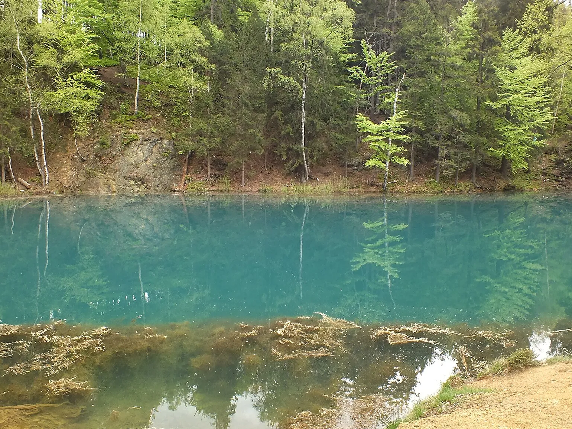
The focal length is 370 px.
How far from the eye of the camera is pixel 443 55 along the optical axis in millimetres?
27959

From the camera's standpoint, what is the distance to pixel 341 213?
22065mm

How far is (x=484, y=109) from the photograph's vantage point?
29.5m

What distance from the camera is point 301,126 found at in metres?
29.7

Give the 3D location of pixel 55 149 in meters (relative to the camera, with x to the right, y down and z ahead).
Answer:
(-16.18, -4.60, 26.20)

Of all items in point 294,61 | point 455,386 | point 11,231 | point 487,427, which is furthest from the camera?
point 294,61

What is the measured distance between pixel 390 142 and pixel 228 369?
25.4 metres

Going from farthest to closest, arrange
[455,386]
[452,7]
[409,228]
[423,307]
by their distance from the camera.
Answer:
[452,7], [409,228], [423,307], [455,386]

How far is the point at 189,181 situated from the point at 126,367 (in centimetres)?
2425

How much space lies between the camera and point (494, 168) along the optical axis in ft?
106

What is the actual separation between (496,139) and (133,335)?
100 feet

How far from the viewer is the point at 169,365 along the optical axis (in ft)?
20.3

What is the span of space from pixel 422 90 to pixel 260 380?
2857 centimetres

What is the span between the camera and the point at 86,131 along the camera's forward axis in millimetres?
25782

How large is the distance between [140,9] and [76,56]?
693cm

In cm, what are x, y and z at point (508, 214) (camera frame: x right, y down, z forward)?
(1287, -1, 2159)

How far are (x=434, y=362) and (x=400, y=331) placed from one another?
4.19ft

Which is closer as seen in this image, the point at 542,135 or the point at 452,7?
the point at 542,135

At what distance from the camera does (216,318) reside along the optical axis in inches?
324

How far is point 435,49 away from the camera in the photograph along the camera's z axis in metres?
28.0

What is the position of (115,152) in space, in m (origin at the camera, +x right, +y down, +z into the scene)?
(-12.52, -4.57, 27.46)

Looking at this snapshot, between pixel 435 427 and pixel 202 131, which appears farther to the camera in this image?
pixel 202 131
